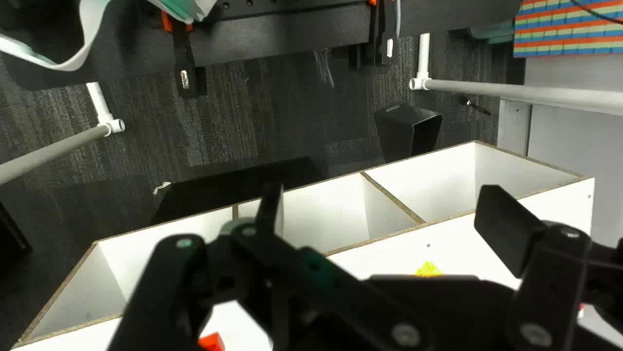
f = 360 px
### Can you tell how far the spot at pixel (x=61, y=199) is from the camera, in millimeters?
It's roughly 1297mm from the lens.

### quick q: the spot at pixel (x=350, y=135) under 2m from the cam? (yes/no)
yes

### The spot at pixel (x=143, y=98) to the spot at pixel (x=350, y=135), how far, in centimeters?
Looks like 77.2cm.

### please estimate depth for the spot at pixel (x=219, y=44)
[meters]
The camera is 0.441m from the spot at pixel (x=219, y=44).

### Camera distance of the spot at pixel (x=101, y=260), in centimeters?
Looks like 77.2cm.

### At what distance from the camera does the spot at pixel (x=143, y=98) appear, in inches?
It's 48.9in away.

